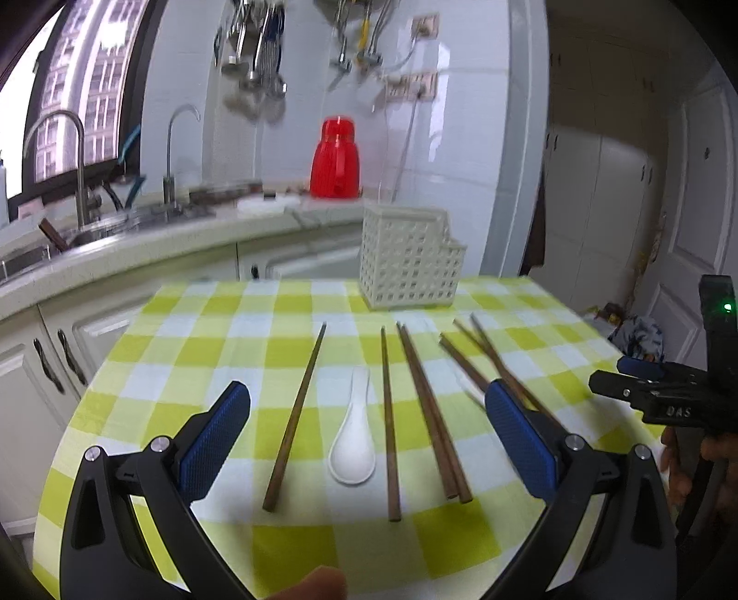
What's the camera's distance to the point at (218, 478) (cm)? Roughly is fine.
I'd say 17cm.
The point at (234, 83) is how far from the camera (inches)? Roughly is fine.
I'd estimate 25in.
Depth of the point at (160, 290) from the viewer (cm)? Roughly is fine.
41cm.
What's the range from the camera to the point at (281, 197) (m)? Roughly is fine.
Its depth is about 0.61m.
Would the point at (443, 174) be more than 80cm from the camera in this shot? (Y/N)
N
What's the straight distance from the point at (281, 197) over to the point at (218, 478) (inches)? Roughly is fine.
That's roughly 23in.
